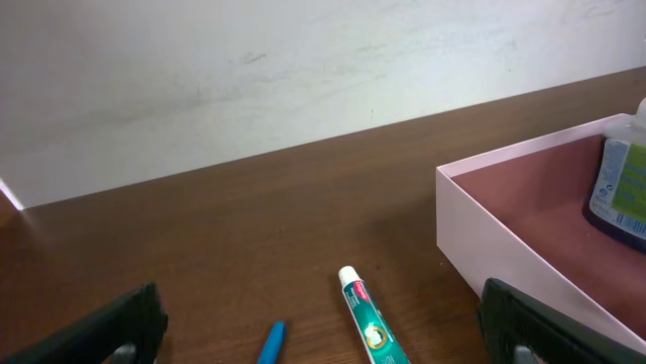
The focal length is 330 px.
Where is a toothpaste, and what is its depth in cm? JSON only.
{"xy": [382, 347], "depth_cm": 23.5}
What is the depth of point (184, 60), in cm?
51.5
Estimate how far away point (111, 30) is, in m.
0.48
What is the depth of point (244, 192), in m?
0.50
